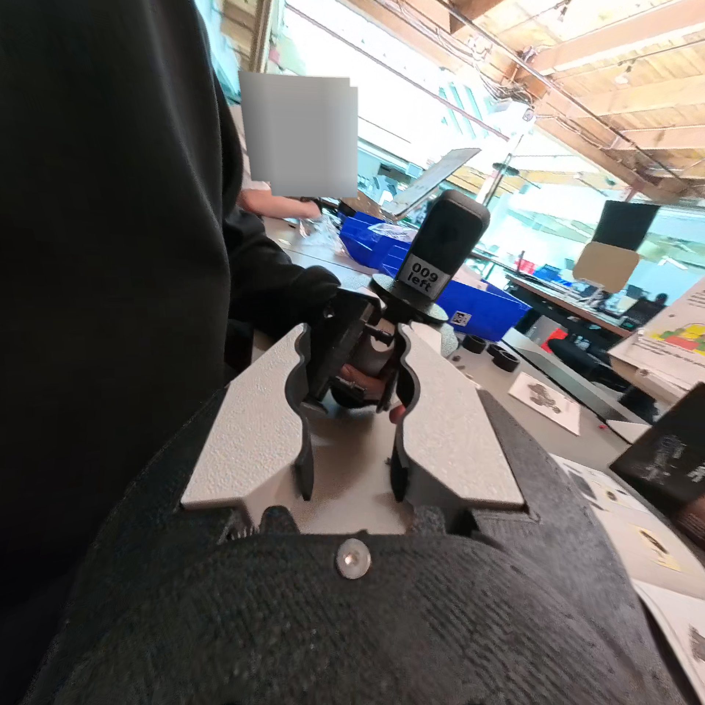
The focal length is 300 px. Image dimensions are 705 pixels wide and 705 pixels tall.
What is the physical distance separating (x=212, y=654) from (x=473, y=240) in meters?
0.25

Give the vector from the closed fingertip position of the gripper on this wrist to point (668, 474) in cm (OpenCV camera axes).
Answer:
(34.5, 14.8, 17.0)

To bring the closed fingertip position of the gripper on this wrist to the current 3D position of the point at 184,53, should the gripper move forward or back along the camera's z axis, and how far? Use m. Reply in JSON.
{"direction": "forward", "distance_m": 0.030}

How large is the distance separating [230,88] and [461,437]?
603.5cm

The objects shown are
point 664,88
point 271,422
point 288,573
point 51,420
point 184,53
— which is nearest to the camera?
point 288,573

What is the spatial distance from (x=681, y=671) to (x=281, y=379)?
1.024 feet

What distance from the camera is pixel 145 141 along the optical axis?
0.520 ft

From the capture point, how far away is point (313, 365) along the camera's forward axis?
0.495 feet

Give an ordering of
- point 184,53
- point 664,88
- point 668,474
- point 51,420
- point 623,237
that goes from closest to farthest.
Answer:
point 51,420 < point 184,53 < point 668,474 < point 623,237 < point 664,88

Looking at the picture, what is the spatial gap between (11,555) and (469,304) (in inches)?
26.01

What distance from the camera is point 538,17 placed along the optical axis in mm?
3646

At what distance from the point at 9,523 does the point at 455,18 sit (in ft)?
20.37

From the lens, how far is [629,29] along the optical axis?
10.502 ft

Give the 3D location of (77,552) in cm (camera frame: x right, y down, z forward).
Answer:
(-12.0, 8.7, 12.9)

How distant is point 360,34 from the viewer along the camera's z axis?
4457 millimetres

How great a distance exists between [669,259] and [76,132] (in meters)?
7.39

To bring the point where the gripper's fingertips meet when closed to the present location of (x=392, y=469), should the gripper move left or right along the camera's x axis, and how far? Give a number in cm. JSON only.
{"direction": "right", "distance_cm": 3.2}

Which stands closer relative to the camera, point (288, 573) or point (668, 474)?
point (288, 573)

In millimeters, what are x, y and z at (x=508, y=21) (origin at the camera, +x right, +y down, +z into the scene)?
(2029, -4314, 3859)

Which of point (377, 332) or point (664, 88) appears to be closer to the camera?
point (377, 332)

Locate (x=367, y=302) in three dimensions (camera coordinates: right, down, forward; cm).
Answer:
(0.8, -2.6, 15.5)

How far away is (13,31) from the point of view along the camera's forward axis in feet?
0.35

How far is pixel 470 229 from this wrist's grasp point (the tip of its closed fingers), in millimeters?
133

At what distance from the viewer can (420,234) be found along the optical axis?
9.36 inches

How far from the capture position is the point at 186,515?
0.196ft

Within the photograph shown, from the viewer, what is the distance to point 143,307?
171mm

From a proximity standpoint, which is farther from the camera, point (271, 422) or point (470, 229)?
point (470, 229)
